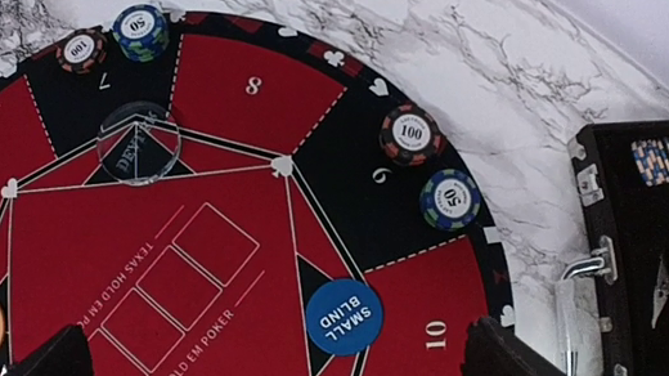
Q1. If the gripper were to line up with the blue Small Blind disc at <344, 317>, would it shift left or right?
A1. right

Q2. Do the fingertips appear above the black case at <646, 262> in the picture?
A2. no

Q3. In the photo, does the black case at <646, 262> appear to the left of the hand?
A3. no

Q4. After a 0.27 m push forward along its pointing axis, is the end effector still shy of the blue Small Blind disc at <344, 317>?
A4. no

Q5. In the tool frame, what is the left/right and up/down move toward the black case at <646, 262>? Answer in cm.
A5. 28.9 right and 11.5 down

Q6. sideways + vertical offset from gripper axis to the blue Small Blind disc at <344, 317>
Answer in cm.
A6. 4.2 right and 12.8 down

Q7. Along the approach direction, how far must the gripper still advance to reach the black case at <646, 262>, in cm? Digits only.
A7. 11.8

